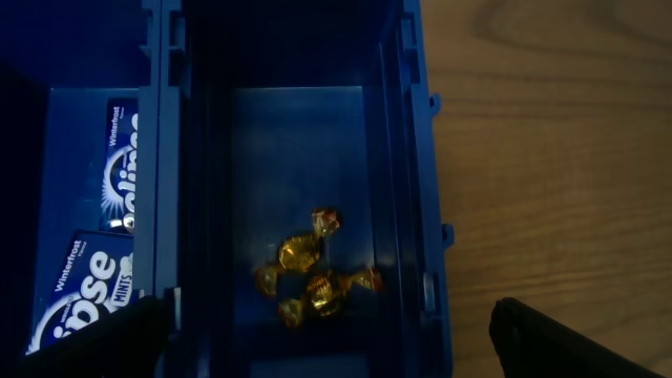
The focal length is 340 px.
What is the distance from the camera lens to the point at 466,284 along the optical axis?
0.207 meters

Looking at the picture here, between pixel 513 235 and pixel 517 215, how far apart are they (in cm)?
1.3

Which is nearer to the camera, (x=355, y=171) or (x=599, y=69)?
(x=355, y=171)

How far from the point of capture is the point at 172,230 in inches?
4.51

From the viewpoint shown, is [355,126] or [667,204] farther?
[667,204]

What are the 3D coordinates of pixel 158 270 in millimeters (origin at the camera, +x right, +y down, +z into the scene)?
(-58, 26, 112)

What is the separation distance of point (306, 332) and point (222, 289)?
5.0cm

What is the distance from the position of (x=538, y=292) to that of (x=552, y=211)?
0.174 feet

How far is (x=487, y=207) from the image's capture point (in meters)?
0.217

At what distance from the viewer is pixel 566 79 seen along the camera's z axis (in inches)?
9.45

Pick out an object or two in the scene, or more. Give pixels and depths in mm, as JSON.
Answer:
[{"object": "tray", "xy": [408, 158], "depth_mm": 136}]

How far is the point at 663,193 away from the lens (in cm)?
23.4

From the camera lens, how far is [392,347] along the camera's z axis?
0.544ft

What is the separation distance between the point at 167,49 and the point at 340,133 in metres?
0.108

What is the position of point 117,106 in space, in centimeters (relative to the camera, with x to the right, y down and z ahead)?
(-11.2, -4.4, 17.7)

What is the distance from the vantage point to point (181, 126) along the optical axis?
0.122 metres

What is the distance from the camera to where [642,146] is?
238mm
